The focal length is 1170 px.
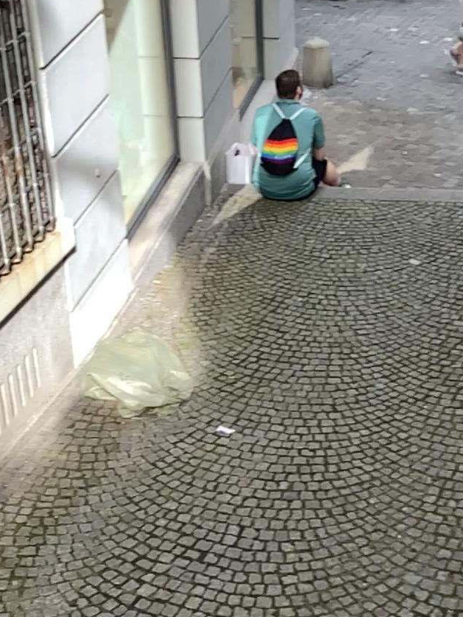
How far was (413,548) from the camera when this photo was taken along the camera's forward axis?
4.66 m

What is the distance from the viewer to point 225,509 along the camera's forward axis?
194 inches

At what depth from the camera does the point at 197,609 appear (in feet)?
14.3

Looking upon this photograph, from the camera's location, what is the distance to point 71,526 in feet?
15.9
